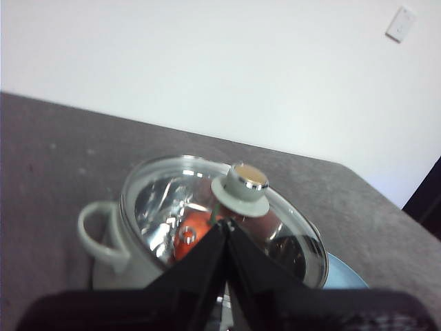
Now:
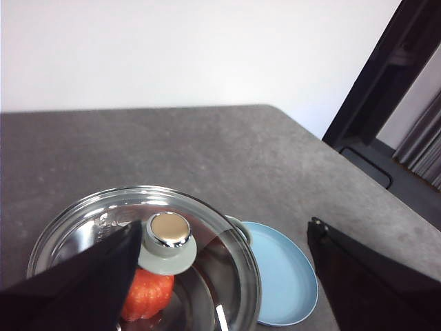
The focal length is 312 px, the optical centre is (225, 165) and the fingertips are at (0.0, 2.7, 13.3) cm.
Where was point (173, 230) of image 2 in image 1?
[252, 176]
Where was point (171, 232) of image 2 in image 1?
[250, 176]
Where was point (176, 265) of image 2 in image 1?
[249, 210]
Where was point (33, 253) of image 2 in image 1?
[126, 181]
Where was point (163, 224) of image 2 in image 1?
[245, 170]
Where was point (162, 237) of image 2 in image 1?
[243, 176]
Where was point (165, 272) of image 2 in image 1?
[240, 210]
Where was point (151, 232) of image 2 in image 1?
[234, 172]
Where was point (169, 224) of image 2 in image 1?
[250, 172]
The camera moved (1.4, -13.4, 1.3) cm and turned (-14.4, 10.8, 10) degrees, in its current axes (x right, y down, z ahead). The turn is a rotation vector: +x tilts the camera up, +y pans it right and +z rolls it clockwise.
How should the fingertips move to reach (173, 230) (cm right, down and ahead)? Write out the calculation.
Match in image 1: (252, 176)
Lens distortion: small
With the camera's turn undone = (252, 176) rotated by (14.4, -10.8, -10) degrees = (187, 97)
Shift in y = 97 - 230 = -133 px
Pixels from centre = 97 - 165 = -68 px
Depth = (focal length * move down - pixels from centre * move ahead) / shift = (312 * (-13.4) - (-68) * 1.3) / (-133) = (-4180.8 - (-88.4)) / (-133) = -4092.4 / (-133) = 30.8 cm
Right of the camera = (x - centre x) * depth / focal length = (173 - 225) * 30.8 / 312 = -5.1 cm
Down from the camera = (y - centre y) * depth / focal length = (230 - 165) * 30.8 / 312 = 6.4 cm
From the fingertips = (right, down, depth) - fingertips = (-5.1, 6.4, 30.8) - (0.0, 2.7, 13.3) = (-5.1, 3.7, 17.5) cm
Between the fingers? no
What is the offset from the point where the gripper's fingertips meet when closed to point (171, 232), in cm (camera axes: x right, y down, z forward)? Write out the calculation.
Match in image 1: (250, 176)
Lens distortion: small
With the camera's turn undone = (250, 176) rotated by (14.4, -10.8, -10) degrees = (185, 97)
Shift in y = 97 - 232 = -135 px
Pixels from centre = 97 - 165 = -68 px
Depth = (focal length * move down - pixels from centre * move ahead) / shift = (312 * (-13.4) - (-68) * 1.3) / (-135) = (-4180.8 - (-88.4)) / (-135) = -4092.4 / (-135) = 30.3 cm
Right of the camera = (x - centre x) * depth / focal length = (171 - 225) * 30.3 / 312 = -5.2 cm
Down from the camera = (y - centre y) * depth / focal length = (232 - 165) * 30.3 / 312 = 6.5 cm
From the fingertips = (right, down, depth) - fingertips = (-5.2, 6.5, 30.3) - (0.0, 2.7, 13.3) = (-5.2, 3.8, 17.0) cm
Between the fingers? no
